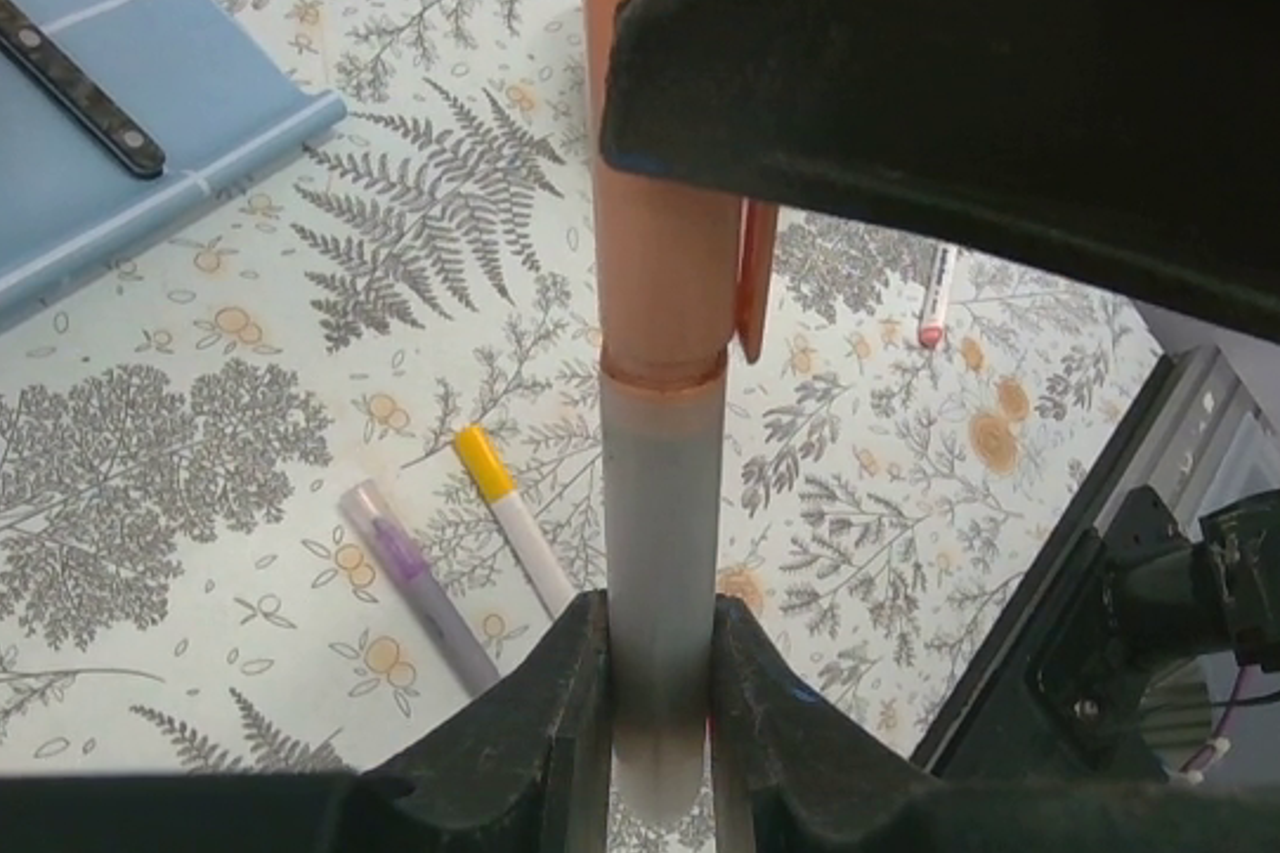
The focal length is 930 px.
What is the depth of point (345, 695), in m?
0.315
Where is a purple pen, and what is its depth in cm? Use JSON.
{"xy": [364, 504], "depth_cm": 32.7}
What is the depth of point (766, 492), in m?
0.439
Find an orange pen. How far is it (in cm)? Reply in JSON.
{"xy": [683, 256], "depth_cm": 9.0}
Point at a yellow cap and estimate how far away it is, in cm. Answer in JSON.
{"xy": [475, 447], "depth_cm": 36.0}
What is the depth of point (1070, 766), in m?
0.490
